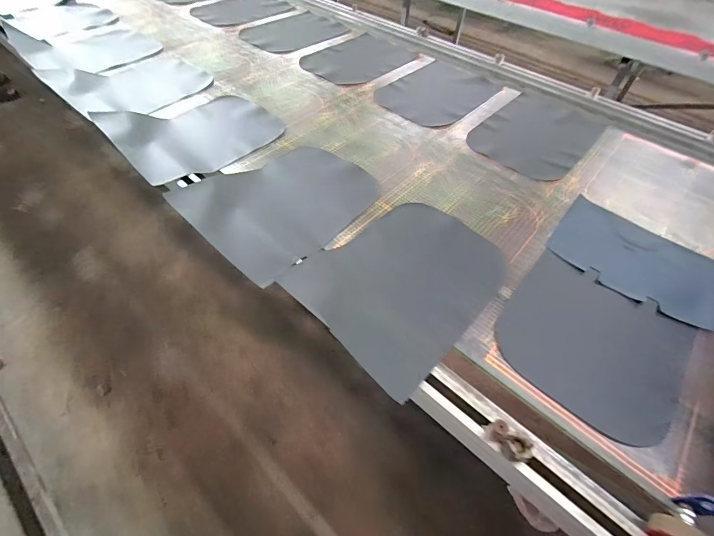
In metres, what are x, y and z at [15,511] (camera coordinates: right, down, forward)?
(-1.039, 0.742, 1.041)

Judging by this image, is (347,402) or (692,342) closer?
(692,342)

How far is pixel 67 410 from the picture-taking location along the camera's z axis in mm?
1180

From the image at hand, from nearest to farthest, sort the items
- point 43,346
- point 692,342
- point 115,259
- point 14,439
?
point 692,342 → point 14,439 → point 43,346 → point 115,259

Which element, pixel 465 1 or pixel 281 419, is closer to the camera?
pixel 281 419

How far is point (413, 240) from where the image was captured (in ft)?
2.586

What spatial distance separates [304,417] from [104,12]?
1.816 meters

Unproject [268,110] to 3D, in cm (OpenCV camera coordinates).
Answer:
(-28.1, -50.1, 108.8)

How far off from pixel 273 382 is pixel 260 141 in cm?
85.5

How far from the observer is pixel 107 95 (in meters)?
1.037

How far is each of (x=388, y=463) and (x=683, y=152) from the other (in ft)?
4.440

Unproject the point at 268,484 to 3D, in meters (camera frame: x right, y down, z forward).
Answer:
(-0.279, 0.687, 1.084)

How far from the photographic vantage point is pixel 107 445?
1.132 meters

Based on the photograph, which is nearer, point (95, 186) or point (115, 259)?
point (115, 259)

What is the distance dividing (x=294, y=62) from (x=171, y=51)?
1.480ft

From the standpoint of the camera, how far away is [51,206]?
5.429 ft

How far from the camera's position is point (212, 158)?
923 millimetres

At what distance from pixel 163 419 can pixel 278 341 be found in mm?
465

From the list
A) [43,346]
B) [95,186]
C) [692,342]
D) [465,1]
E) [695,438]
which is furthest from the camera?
[465,1]

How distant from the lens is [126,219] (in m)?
1.633

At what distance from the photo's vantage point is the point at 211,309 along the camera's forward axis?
138.1 centimetres

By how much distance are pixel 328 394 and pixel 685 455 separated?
3.254 feet

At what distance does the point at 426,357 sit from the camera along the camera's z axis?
61.7 centimetres
